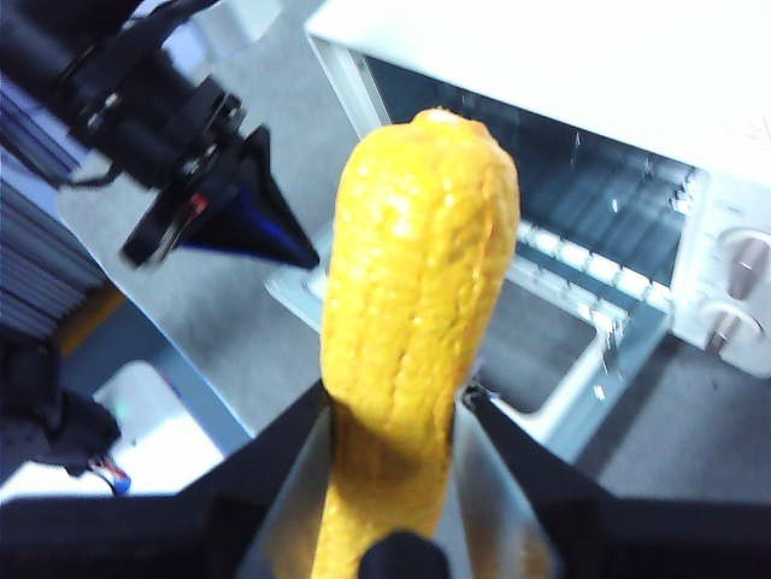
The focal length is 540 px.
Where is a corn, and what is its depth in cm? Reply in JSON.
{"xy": [416, 303], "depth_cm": 10.2}
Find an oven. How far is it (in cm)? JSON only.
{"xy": [578, 62], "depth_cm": 30.9}
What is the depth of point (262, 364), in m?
0.515
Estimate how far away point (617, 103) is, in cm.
28.7
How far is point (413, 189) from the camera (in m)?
0.096
